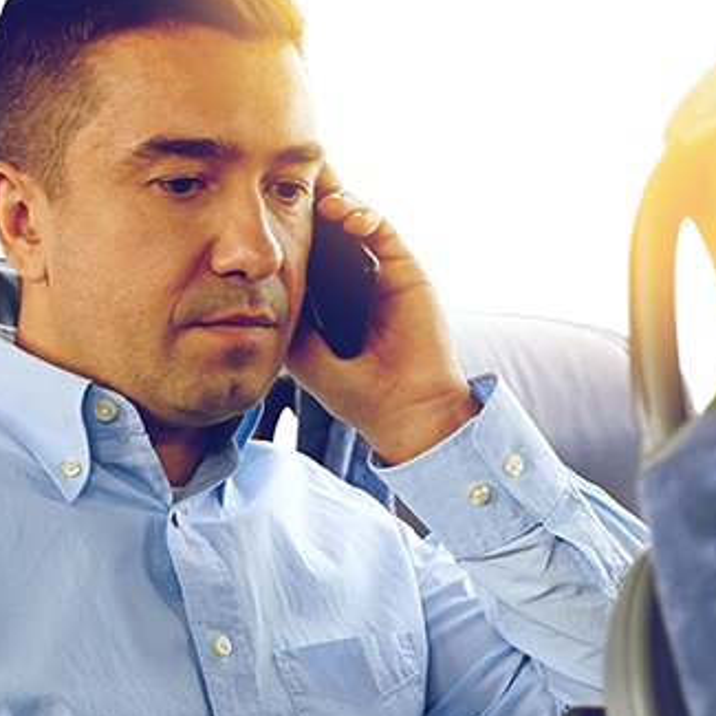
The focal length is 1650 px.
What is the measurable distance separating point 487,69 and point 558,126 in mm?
130

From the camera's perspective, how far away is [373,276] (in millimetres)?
1298

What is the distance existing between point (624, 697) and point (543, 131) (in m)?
1.39

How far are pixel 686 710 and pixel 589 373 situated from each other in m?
1.28

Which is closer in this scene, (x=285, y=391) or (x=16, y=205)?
(x=16, y=205)

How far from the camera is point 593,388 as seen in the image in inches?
68.5

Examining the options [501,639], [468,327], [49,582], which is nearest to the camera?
[49,582]

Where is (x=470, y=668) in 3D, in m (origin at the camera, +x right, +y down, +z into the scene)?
(0.09, 0.25, 1.31)

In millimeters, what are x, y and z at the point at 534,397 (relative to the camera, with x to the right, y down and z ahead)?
(175, 40, 1654)

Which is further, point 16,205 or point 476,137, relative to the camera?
point 476,137

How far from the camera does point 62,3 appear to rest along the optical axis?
4.00ft

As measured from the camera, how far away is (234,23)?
3.90 ft

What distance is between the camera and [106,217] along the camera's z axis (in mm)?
1182

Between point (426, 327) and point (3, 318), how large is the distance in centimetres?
35

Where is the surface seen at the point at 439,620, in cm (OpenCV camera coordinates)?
(7, 21, 135)

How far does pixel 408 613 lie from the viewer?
131cm

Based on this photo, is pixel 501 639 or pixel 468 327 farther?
pixel 468 327

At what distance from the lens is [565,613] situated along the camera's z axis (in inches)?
46.6

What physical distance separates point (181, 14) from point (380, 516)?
0.45 m

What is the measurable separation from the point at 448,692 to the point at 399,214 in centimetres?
79

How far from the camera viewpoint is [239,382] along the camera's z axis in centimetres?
119

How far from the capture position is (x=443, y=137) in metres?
1.94

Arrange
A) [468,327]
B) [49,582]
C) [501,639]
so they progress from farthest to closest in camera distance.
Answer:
[468,327]
[501,639]
[49,582]
